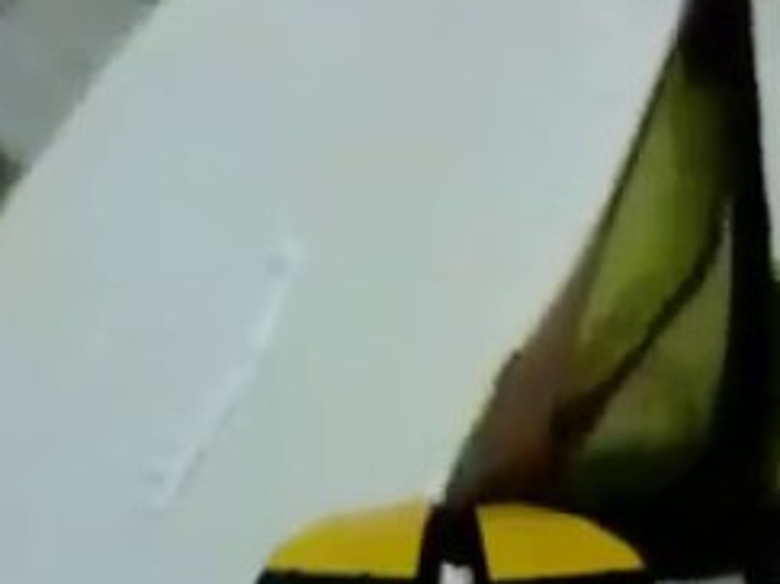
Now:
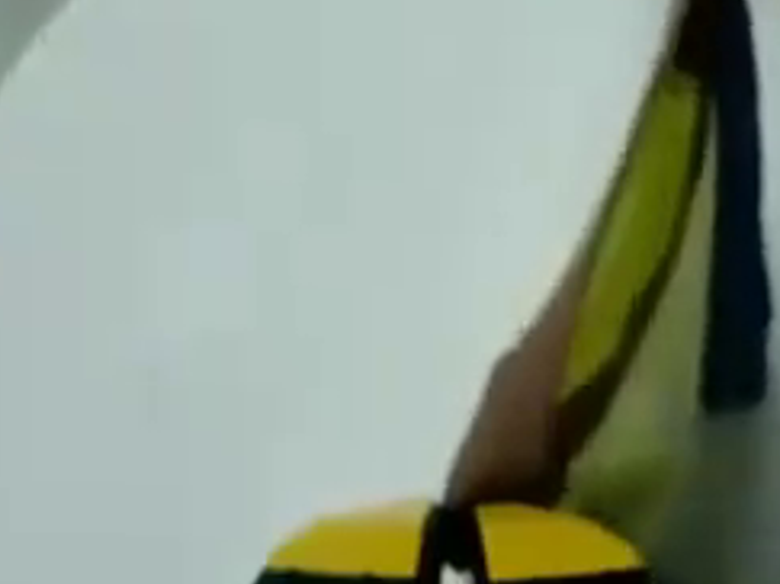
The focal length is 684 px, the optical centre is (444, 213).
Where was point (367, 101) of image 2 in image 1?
[423, 148]
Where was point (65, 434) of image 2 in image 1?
[112, 521]
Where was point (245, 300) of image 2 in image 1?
[305, 368]
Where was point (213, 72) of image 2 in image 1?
[255, 132]
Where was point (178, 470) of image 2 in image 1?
[238, 556]
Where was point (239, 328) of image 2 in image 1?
[299, 399]
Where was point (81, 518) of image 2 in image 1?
out of view
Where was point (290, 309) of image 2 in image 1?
[355, 375]
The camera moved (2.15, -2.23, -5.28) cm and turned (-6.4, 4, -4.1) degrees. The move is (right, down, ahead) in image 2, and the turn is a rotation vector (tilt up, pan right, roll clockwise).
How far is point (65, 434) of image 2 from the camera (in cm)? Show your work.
Match in image 1: (112, 521)
Lens distortion: too large to triangulate
Depth by eye ≈ 58.0 cm
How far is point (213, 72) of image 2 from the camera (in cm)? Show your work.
Match in image 1: (255, 132)
Lens distortion: too large to triangulate
Depth by eye ≈ 77.7 cm
